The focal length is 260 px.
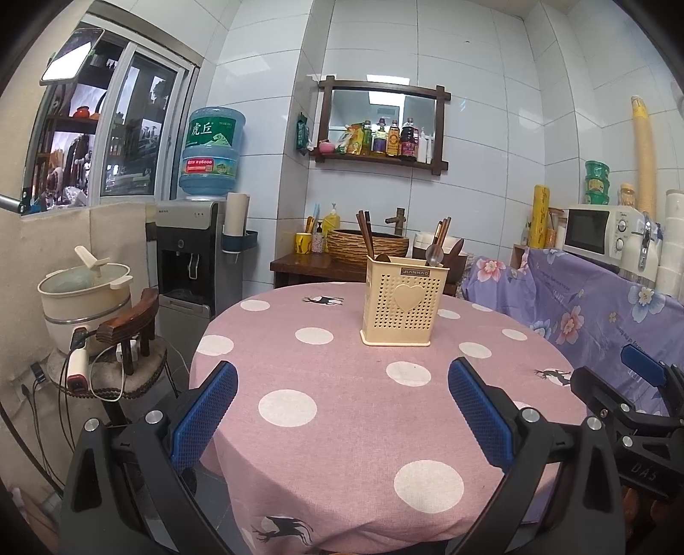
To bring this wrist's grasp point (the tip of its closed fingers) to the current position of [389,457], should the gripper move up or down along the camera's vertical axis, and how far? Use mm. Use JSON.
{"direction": "down", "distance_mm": 143}

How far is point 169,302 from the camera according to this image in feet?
3.210

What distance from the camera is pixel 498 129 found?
1189 mm

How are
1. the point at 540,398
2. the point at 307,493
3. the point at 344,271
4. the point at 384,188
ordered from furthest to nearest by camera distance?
1. the point at 384,188
2. the point at 344,271
3. the point at 540,398
4. the point at 307,493

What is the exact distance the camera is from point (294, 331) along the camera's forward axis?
0.502 m

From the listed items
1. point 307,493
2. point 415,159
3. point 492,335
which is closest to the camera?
point 307,493

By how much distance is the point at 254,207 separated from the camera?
1.124 metres

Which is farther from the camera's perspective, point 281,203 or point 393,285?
point 281,203

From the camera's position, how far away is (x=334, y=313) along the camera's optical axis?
1.999 ft

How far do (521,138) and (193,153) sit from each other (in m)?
1.814

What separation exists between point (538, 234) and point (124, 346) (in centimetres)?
173.0

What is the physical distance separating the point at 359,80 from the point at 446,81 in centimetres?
54.4

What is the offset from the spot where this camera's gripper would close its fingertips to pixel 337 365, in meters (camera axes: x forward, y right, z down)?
(0.270, -0.008, 0.089)

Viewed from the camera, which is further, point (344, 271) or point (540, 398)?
point (344, 271)

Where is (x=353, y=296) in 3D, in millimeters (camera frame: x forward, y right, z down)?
(752, 32, 28)

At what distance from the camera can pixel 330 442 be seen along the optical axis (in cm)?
24.6

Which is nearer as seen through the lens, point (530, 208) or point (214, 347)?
point (214, 347)

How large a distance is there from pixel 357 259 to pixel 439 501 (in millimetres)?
990

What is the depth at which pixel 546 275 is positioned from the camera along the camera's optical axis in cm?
98.6

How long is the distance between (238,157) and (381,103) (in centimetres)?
90.5

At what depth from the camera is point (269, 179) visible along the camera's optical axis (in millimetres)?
1081

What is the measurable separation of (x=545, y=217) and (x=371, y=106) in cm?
118.3

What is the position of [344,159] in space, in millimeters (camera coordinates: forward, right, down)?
(1394, 10, -735)

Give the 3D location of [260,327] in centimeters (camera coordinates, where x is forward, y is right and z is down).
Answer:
(50.1, -16.2, 8.1)

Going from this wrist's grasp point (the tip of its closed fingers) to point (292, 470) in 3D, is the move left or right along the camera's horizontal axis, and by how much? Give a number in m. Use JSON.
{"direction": "left", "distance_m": 0.047}

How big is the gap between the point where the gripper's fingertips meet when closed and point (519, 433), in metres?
0.092

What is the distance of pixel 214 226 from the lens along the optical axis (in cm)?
89.7
